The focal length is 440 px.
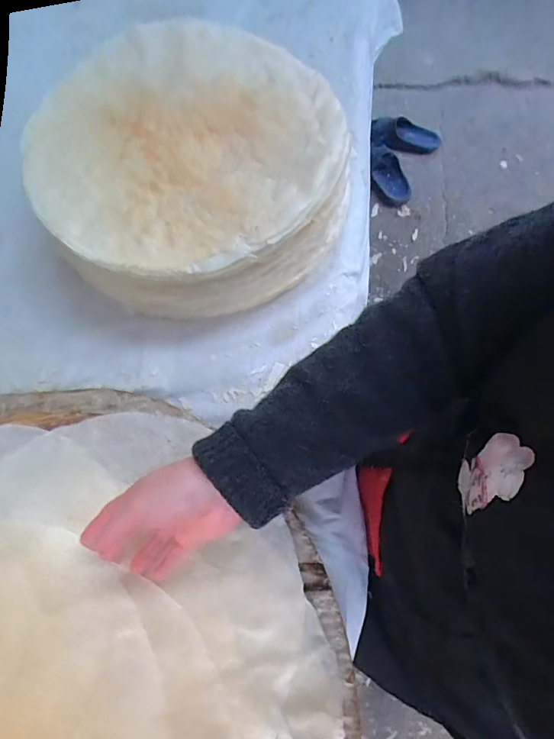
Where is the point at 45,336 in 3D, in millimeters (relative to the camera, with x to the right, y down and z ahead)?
(-284, -41, 539)

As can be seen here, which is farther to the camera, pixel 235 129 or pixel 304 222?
pixel 235 129

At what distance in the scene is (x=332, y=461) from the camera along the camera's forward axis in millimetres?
318

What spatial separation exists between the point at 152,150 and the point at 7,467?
1.247 ft

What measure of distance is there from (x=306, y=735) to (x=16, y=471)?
356 millimetres

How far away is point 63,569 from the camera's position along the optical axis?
39.4 cm

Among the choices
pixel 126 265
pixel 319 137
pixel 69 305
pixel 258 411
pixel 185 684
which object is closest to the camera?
pixel 258 411

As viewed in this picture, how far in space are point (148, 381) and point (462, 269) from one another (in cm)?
34.7

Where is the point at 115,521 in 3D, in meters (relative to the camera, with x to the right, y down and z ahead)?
(-0.109, 0.103, 0.299)

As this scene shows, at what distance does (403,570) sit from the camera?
366mm

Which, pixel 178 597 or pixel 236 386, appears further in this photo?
pixel 236 386

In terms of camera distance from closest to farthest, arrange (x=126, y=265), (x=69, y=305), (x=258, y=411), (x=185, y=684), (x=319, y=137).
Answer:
(x=258, y=411) → (x=185, y=684) → (x=126, y=265) → (x=319, y=137) → (x=69, y=305)

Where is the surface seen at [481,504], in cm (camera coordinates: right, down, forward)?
(10.6, 7.0, 23.0)

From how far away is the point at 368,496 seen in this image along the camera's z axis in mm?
474

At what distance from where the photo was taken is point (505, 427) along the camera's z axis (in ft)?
0.800

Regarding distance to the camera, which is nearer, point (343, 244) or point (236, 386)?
point (236, 386)

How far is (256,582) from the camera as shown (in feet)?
1.269

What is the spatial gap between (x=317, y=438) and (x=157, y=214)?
310 mm

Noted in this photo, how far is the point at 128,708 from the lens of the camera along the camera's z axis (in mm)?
341

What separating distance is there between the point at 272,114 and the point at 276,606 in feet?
1.733

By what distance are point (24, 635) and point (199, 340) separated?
325 millimetres

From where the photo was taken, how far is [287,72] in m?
0.558

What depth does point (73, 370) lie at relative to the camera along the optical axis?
52.1 cm
